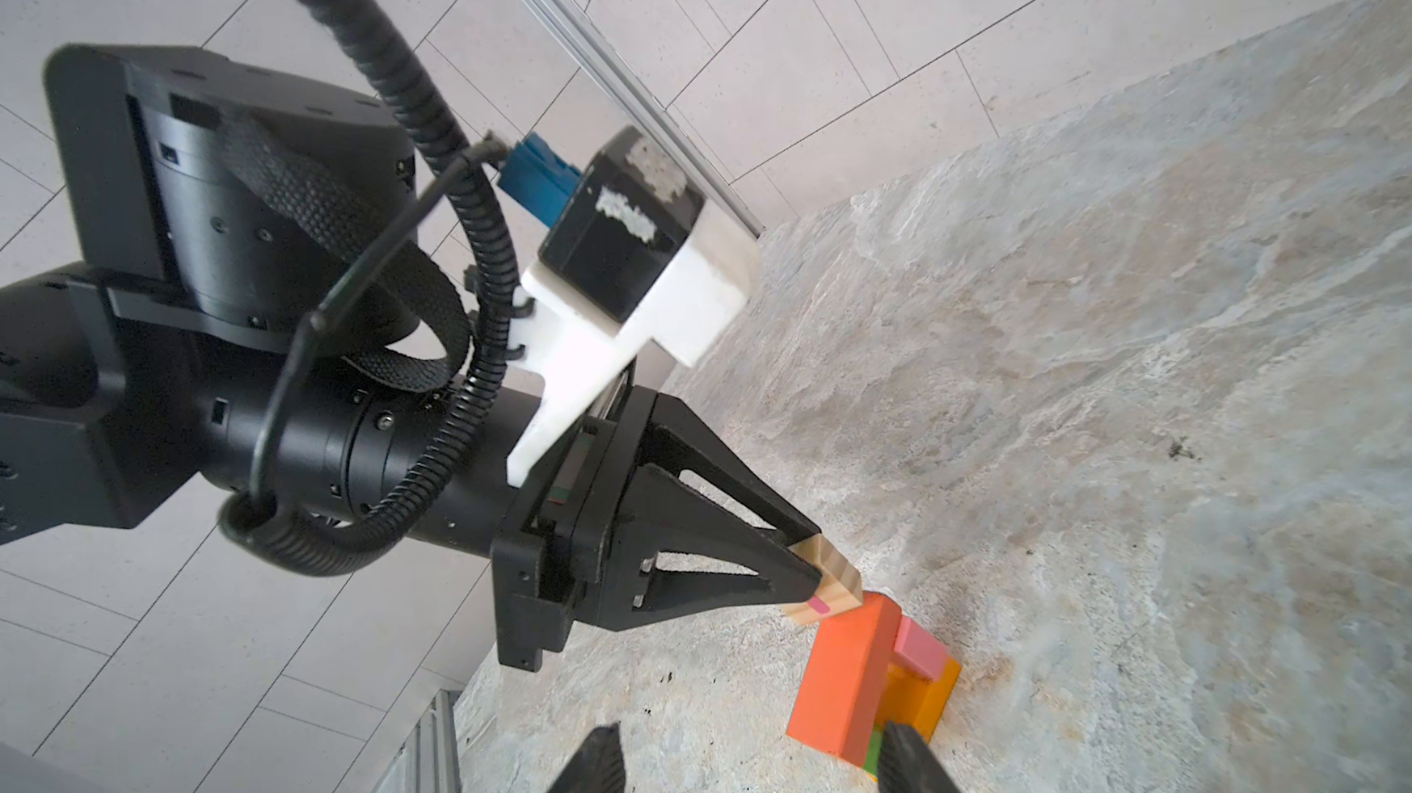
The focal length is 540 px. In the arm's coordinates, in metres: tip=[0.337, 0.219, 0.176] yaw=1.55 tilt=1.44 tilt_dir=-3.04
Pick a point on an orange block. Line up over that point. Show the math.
Orange block: at (843, 680)
Going straight down, the gripper lands: below the picture
Offset right in the picture ≈ -0.035 m
Offset up in the picture ≈ 0.071 m
Picture right, in the arm's axes = (cos(yaw), sin(yaw)) = (cos(1.55), sin(1.55)) = (0.021, 1.000)
Picture up, in the arm's axes = (-sin(yaw), cos(yaw)) = (-1.000, 0.021)
Move = offset right × picture right + offset up × picture up = -0.035 × (0.021, 1.000) + 0.071 × (-1.000, 0.021) = (-0.072, -0.034) m
New position = tip + move = (0.337, 0.219) + (-0.072, -0.034) = (0.265, 0.185) m
Distance to move = √((-0.072)² + (-0.034)²) = 0.080 m
Lined up before moving (within 0.02 m)? 0.080 ≥ 0.02, so no
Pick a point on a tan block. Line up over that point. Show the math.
Tan block: at (831, 583)
Going straight down, the gripper lands: below the picture
Offset right in the picture ≈ -0.017 m
Offset up in the picture ≈ 0.087 m
Picture right, in the arm's axes = (cos(yaw), sin(yaw)) = (cos(1.55), sin(1.55)) = (0.021, 1.000)
Picture up, in the arm's axes = (-sin(yaw), cos(yaw)) = (-1.000, 0.021)
Move = offset right × picture right + offset up × picture up = -0.017 × (0.021, 1.000) + 0.087 × (-1.000, 0.021) = (-0.087, -0.015) m
New position = tip + move = (0.337, 0.219) + (-0.087, -0.015) = (0.250, 0.204) m
Distance to move = √((-0.087)² + (-0.015)²) = 0.088 m
Lined up before moving (within 0.02 m)? 0.088 ≥ 0.02, so no
